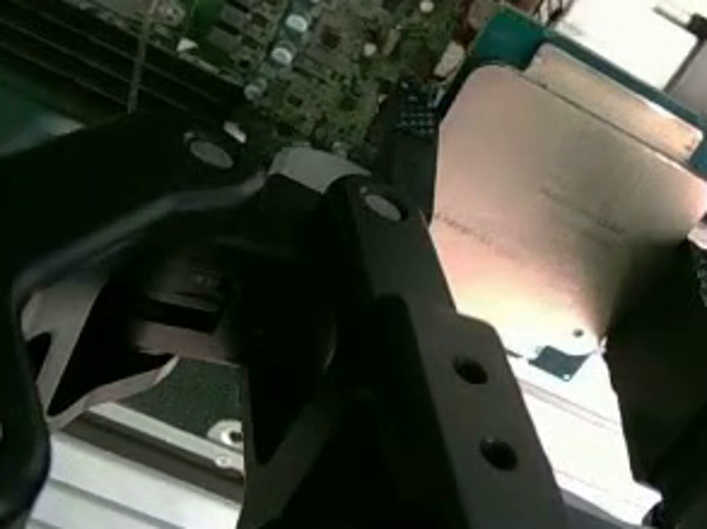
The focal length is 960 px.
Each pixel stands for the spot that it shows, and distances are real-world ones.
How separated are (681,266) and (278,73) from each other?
26.9 cm

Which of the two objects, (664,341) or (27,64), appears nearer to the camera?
(664,341)

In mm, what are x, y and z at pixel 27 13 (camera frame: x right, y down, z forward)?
(-125, -97, 390)

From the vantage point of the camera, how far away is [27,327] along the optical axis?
8.3cm

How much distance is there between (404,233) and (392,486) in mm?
36

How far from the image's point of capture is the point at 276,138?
40.4cm

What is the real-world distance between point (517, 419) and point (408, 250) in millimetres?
28

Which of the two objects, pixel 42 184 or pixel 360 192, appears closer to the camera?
pixel 42 184

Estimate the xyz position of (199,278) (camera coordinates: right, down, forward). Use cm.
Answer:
(-1.6, 0.2, 10.5)

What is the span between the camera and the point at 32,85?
1.337 ft

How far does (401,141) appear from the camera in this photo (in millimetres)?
134

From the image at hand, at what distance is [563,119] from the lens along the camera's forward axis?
13.5 cm

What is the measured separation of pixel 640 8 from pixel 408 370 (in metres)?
0.153

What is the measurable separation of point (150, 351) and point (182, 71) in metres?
0.305

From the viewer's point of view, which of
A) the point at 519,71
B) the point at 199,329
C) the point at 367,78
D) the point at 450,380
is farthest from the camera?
the point at 367,78

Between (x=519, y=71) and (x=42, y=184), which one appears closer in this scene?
(x=42, y=184)

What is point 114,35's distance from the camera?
1.281 ft

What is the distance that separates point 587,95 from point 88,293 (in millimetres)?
77

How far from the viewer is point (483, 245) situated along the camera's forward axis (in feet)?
0.486

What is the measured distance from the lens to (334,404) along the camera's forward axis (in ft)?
0.304

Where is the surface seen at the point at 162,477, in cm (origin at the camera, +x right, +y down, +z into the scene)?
(-10.6, 12.0, 55.3)

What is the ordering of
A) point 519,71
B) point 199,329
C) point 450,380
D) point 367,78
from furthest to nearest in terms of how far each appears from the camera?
point 367,78, point 519,71, point 199,329, point 450,380

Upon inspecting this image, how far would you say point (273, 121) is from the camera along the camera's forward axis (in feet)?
1.310
